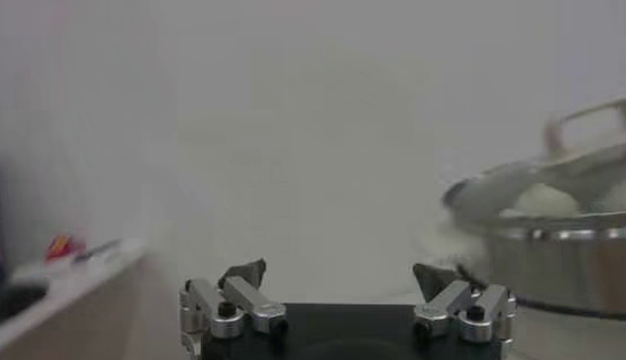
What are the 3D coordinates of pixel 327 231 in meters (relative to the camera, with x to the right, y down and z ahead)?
(0.027, 0.093, 0.688)

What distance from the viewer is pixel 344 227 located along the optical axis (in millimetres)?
686

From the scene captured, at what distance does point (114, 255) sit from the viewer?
2.133 feet

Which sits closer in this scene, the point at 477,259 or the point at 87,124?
the point at 477,259

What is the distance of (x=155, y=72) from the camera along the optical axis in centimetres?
68.3

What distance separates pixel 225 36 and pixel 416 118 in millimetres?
367

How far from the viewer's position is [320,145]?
673 millimetres

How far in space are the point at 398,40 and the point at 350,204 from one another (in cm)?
29.9

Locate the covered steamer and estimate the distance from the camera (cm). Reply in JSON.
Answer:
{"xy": [600, 261], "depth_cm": 24.3}

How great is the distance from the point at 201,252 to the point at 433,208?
43.5cm

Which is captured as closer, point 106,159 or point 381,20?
point 381,20

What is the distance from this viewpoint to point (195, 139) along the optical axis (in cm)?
68.9

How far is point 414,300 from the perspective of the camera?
65.0 cm

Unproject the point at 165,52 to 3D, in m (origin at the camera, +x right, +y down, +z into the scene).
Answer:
(-0.263, -0.228, 0.677)

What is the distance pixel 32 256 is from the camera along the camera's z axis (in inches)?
28.92

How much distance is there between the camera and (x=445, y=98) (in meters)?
0.649

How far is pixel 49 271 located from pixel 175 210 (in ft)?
0.697

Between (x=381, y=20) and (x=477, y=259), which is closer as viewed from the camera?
(x=477, y=259)
